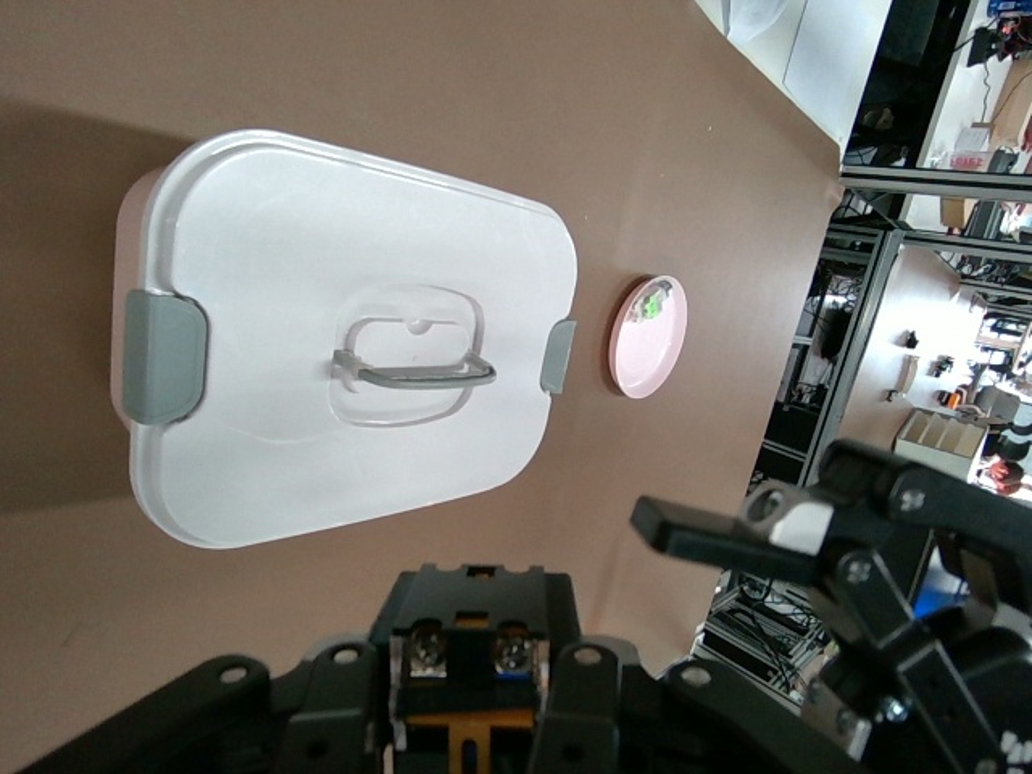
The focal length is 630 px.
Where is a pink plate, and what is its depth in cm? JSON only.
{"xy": [647, 339], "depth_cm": 90.6}
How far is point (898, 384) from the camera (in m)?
2.362
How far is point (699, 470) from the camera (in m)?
1.224
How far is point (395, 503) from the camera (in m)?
0.452
